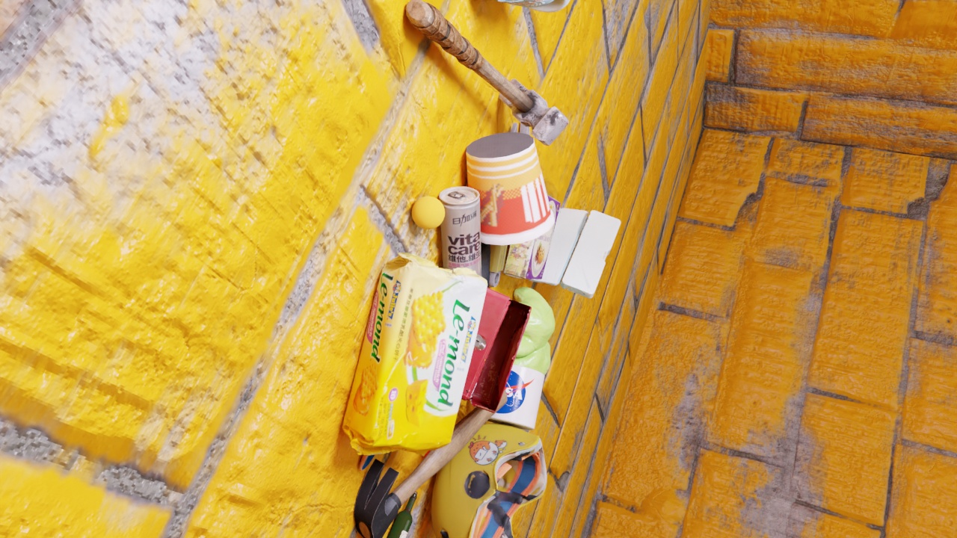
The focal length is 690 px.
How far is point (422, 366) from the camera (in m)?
0.791
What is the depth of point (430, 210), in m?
0.813
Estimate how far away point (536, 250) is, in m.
1.161
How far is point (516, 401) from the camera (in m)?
1.088
